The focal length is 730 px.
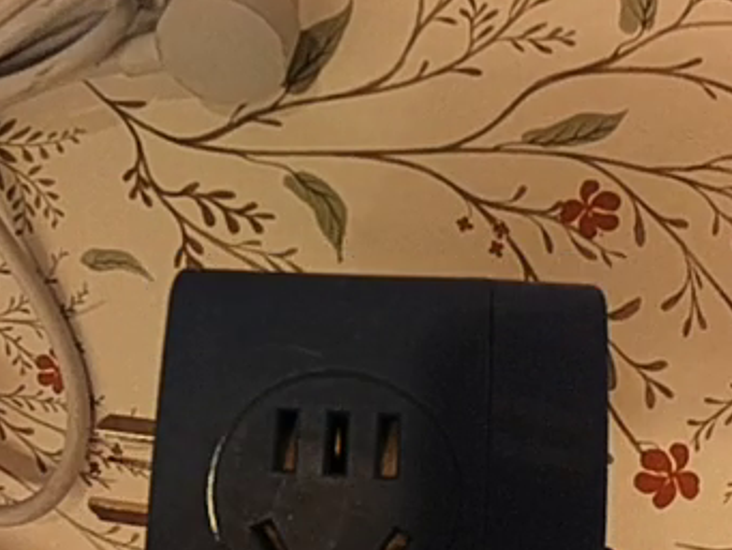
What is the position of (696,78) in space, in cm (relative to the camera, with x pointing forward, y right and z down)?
(18.7, 9.3, -5.4)

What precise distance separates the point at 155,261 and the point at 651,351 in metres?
0.14

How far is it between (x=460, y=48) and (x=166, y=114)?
0.288 ft

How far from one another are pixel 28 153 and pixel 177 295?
0.492 feet

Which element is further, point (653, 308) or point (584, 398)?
point (653, 308)

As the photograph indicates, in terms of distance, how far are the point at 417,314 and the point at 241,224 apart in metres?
0.12

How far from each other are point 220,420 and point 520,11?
0.15m

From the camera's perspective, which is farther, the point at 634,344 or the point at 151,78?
the point at 151,78

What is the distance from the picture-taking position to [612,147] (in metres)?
0.19

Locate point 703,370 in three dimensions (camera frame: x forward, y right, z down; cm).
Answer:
(18.4, 9.1, 2.7)

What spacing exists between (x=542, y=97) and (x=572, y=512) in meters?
0.14

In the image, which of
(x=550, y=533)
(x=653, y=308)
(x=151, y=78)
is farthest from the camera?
(x=151, y=78)

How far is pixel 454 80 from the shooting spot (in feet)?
0.64

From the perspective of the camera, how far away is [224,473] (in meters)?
0.09

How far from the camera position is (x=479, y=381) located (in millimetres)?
89

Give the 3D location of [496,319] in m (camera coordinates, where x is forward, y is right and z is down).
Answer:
(0.092, 0.016, 0.006)

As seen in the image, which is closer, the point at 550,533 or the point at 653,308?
the point at 550,533

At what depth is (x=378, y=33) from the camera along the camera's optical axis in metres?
0.20

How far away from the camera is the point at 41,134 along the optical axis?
21.4 cm

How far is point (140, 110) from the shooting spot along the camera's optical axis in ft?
0.69

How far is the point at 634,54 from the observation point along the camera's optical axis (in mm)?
189

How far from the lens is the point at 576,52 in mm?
192

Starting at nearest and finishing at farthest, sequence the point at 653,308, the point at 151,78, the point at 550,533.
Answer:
the point at 550,533 < the point at 653,308 < the point at 151,78
